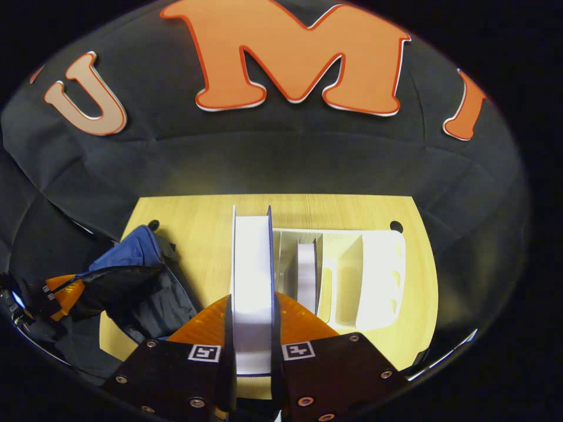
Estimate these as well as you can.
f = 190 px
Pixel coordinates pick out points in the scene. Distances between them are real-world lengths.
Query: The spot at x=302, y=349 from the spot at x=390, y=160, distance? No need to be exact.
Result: 51cm
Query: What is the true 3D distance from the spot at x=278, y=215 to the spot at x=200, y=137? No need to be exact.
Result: 35cm
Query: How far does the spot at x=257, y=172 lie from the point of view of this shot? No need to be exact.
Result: 50cm
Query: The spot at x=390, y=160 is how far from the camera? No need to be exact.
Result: 42cm
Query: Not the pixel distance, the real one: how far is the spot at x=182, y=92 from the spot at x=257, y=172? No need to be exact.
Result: 31cm
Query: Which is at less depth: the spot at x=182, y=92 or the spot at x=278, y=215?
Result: the spot at x=182, y=92
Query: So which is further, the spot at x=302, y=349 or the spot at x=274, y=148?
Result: the spot at x=274, y=148
